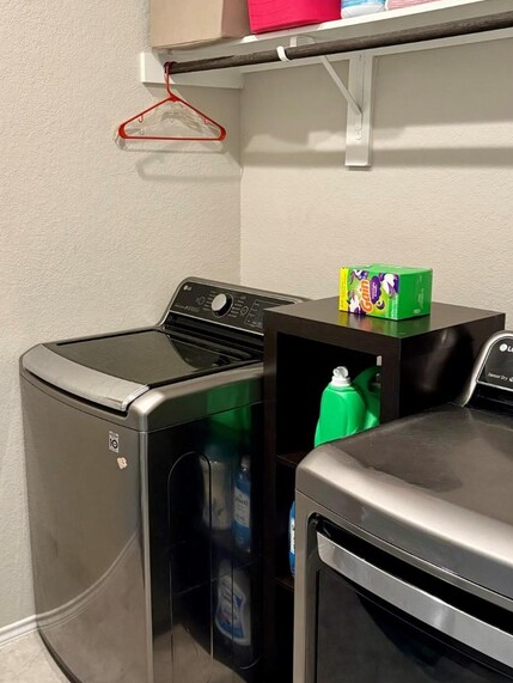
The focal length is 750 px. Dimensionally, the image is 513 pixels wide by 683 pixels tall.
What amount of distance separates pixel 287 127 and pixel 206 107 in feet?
0.88

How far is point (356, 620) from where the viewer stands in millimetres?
1186

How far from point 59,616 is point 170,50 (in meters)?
1.61

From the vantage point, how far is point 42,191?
6.51 ft

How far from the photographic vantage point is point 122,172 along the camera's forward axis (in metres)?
2.15

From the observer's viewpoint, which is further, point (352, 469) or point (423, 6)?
point (423, 6)

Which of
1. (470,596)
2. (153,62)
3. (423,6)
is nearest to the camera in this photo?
(470,596)

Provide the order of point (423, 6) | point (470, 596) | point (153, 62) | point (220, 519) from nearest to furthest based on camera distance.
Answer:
point (470, 596), point (423, 6), point (220, 519), point (153, 62)

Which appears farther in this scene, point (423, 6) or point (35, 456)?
point (35, 456)

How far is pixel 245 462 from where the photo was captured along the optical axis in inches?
72.0

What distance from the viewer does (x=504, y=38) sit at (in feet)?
5.68

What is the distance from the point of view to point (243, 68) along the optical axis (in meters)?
2.31

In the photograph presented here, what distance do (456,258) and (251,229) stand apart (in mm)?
771

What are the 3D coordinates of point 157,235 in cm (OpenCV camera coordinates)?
(-30, -32, 226)

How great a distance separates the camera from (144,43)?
7.02ft

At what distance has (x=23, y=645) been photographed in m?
2.12

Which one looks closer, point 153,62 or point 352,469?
point 352,469

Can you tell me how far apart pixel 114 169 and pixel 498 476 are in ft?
4.66

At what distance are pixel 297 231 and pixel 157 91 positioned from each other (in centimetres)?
59

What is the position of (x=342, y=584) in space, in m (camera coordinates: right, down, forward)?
(0.13, 0.38, 1.20)

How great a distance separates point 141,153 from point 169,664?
138cm

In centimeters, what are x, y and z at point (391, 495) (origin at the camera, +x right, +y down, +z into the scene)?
(19, 22, 110)

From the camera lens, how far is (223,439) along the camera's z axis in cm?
176
